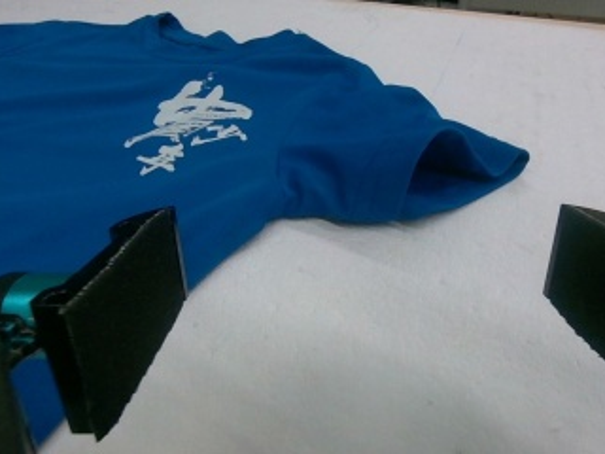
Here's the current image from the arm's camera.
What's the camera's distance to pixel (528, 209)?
Close to 180 millimetres.
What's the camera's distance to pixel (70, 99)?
Close to 271 millimetres.
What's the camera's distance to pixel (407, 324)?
Close to 142 millimetres.
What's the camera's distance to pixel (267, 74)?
Close to 271 millimetres.
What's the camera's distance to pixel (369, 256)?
Close to 166 millimetres.
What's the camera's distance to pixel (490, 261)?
Close to 160 millimetres.
